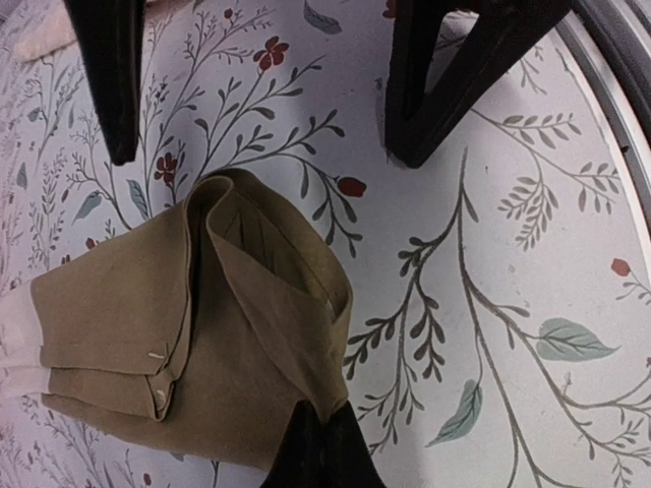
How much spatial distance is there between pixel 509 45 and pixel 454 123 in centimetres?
3.0

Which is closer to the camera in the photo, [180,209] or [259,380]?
[259,380]

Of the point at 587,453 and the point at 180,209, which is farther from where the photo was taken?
the point at 180,209

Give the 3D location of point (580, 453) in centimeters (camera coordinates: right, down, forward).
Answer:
(9.3, 7.8, 8.5)

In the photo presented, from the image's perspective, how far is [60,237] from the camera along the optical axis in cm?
17.6

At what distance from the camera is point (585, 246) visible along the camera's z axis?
9.6cm

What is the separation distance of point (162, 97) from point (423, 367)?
17.7 centimetres

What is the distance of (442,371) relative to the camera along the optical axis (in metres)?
0.106

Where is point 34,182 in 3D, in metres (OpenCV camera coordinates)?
(-0.219, -0.043, 0.198)

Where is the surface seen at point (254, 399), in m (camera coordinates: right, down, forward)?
(-0.025, 0.059, 0.117)

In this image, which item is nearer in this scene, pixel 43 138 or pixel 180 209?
pixel 180 209

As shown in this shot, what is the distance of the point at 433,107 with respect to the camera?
0.327 feet

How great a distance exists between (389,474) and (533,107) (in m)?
0.146

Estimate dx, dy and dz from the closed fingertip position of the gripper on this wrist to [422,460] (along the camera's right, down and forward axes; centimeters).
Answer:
(3.5, 2.7, 0.9)

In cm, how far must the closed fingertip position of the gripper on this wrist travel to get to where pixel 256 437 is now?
4.1

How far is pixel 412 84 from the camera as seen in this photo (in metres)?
0.110

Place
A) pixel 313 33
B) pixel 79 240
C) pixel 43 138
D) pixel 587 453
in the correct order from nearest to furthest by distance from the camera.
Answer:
1. pixel 587 453
2. pixel 313 33
3. pixel 79 240
4. pixel 43 138

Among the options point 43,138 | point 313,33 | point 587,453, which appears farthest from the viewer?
point 43,138

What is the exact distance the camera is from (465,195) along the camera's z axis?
0.366ft

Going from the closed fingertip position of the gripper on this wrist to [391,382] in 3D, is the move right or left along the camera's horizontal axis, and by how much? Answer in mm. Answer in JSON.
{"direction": "right", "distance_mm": 23}

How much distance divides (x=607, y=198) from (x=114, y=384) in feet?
0.749

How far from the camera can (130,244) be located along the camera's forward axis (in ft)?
0.481

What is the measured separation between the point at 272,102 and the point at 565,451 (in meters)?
0.181

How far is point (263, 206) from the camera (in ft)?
0.396

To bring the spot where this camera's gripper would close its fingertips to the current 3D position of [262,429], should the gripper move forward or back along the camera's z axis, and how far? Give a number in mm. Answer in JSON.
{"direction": "forward", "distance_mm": 21}

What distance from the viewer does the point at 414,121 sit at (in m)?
0.108

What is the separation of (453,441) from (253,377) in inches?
2.96
